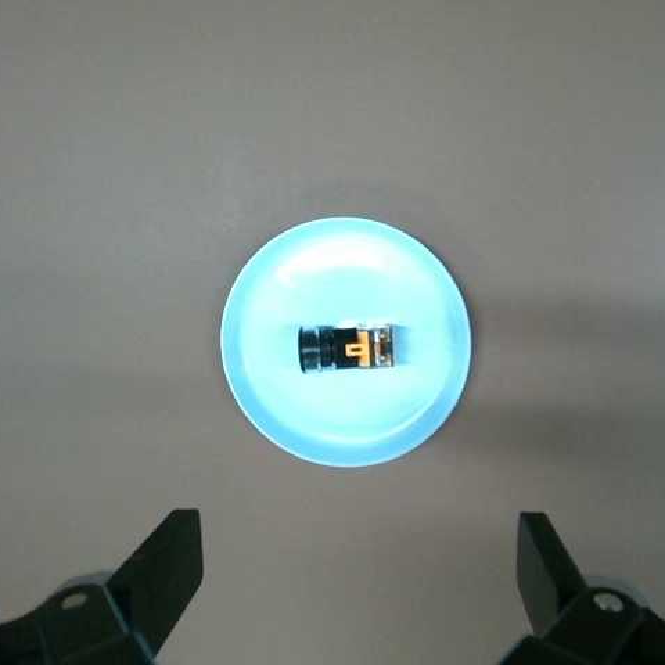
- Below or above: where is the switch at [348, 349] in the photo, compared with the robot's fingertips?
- above
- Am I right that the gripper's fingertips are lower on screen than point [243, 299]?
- yes
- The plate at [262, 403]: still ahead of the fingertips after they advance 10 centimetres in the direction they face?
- yes
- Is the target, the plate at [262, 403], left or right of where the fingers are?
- left
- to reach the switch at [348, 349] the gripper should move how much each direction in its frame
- left by 2.2 centimetres / up by 3.6 centimetres / forward by 21.3 centimetres
